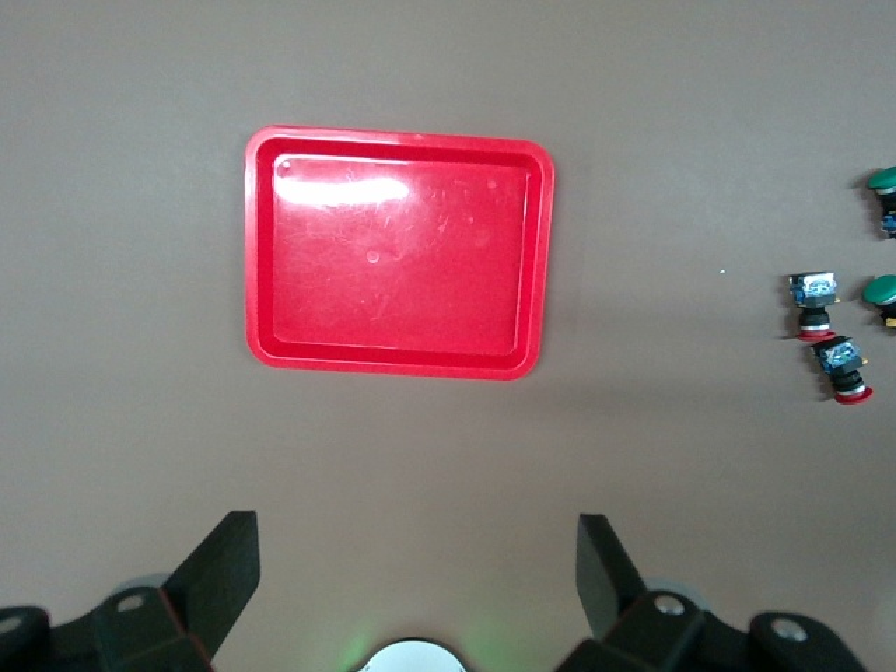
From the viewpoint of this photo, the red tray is 62.1 cm away.
